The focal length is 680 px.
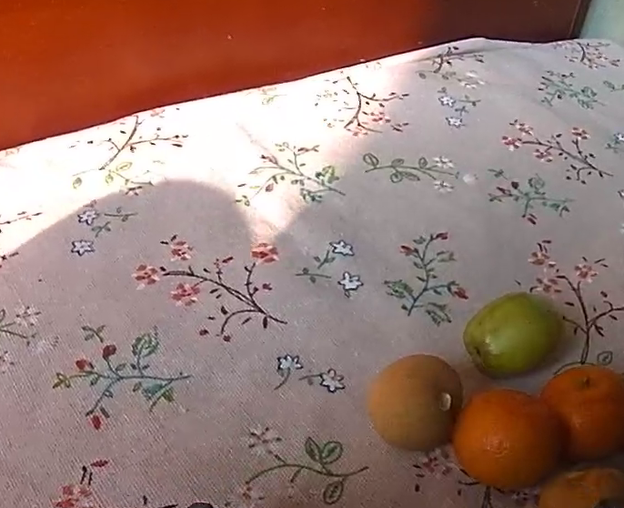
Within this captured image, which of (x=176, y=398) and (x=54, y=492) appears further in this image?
(x=176, y=398)

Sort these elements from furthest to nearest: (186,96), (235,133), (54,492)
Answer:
(186,96) → (235,133) → (54,492)

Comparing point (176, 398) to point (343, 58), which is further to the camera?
point (343, 58)

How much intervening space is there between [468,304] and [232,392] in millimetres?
96

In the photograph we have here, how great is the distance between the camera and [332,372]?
217mm

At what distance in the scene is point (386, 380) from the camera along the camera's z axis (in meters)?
0.190

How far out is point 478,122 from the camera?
35.5cm

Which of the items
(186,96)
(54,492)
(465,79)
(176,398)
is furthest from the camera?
(465,79)

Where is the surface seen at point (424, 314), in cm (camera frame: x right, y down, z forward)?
(4.0, 2.2, 24.1)

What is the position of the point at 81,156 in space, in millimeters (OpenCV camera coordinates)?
(-107, -47, 300)

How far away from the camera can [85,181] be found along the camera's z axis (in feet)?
0.934

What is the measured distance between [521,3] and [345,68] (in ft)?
0.482

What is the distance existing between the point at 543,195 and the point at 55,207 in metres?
0.221

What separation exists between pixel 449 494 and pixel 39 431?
0.124 m

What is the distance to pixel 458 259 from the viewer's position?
267mm

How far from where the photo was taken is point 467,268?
0.263 m

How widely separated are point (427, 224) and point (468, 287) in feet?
0.130

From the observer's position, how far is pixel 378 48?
0.400 m

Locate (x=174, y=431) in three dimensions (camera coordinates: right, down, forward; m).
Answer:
(-0.042, 0.051, 0.193)

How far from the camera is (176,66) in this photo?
0.338 metres

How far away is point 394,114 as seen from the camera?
1.156 ft

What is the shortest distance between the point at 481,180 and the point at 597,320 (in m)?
0.097

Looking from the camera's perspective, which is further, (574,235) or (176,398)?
(574,235)
